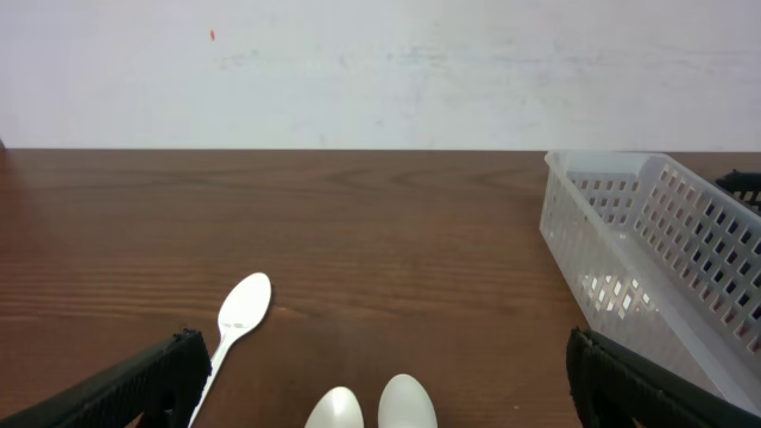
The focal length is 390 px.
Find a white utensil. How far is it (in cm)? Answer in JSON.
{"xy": [406, 409], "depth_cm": 25.1}
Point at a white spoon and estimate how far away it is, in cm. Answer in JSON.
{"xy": [246, 302], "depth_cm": 32.1}
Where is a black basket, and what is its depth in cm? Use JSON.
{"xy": [741, 183], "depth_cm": 37.6}
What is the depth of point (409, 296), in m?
0.345
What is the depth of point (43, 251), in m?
0.385
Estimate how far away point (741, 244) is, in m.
0.283
